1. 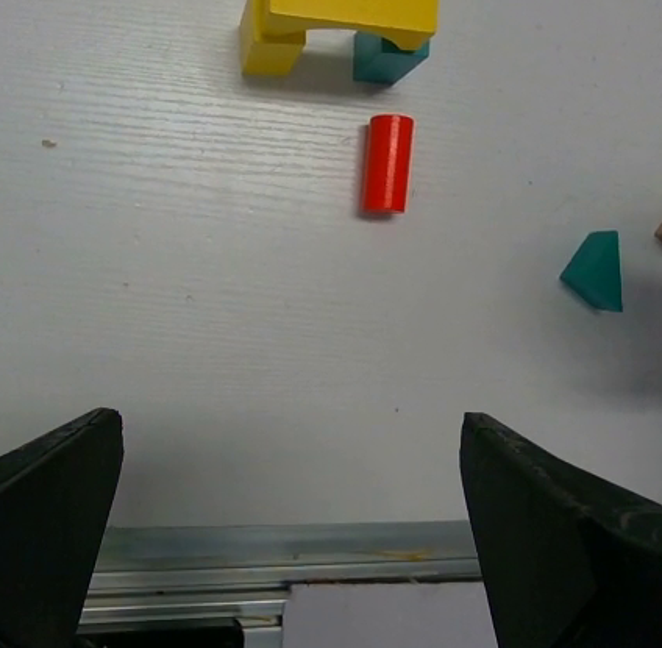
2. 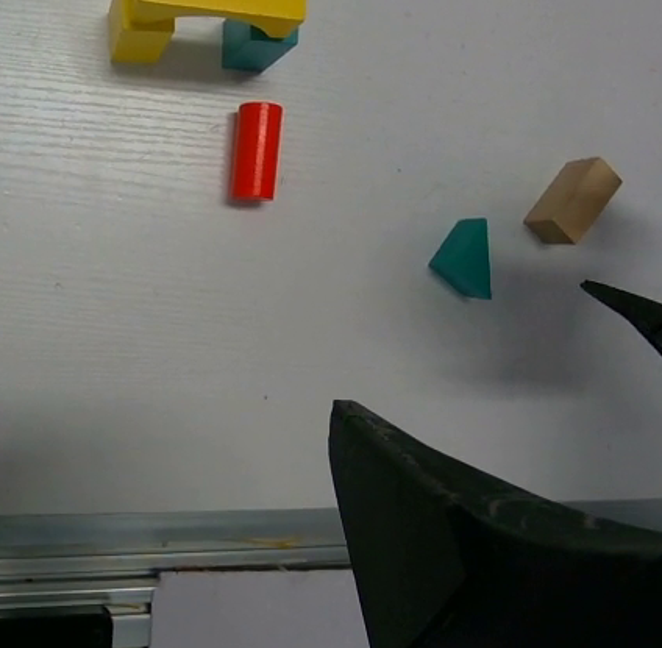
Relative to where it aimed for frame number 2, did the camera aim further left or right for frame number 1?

Left.

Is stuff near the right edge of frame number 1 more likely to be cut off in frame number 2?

No.

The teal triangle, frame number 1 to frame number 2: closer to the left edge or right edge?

Left edge.

